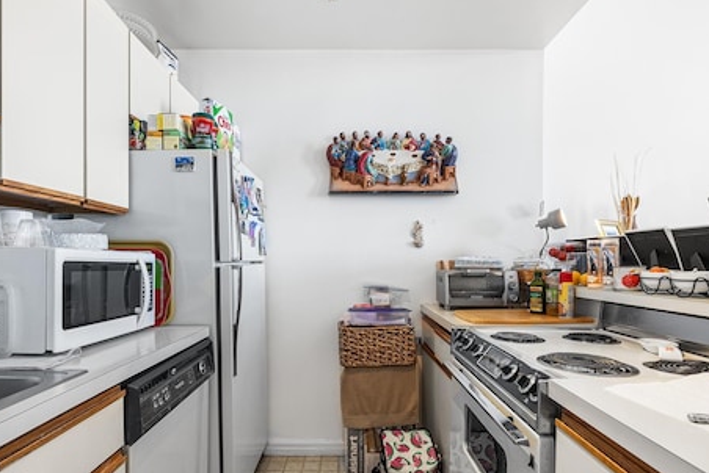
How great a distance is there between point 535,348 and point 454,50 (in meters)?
2.16

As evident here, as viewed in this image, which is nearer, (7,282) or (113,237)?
(7,282)

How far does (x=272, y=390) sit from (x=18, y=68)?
2.15m

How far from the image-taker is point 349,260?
9.61 feet

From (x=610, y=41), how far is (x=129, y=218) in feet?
8.70

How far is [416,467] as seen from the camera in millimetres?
2158

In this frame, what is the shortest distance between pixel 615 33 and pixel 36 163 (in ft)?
9.12

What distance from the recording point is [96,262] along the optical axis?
1.53 metres

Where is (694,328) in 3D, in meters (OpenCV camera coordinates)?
(1.10, 0.30, 1.46)

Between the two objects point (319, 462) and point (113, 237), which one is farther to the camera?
point (319, 462)

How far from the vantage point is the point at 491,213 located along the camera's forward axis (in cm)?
297

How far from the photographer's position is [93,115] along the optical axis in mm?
1721

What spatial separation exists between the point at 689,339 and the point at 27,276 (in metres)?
2.07

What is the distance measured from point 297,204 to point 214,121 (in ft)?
3.01

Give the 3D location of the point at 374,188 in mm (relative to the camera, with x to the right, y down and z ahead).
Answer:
(121, -289, 2865)

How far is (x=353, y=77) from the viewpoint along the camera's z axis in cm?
301

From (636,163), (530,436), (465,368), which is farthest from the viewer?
(636,163)

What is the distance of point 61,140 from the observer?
1.54m

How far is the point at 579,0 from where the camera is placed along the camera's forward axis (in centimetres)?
254

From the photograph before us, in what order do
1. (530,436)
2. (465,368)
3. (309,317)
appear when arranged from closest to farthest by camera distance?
(530,436)
(465,368)
(309,317)

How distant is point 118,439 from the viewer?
1.21 metres

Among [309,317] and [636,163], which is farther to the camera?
[309,317]

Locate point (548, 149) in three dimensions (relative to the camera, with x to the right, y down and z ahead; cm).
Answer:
(125, -55, 300)
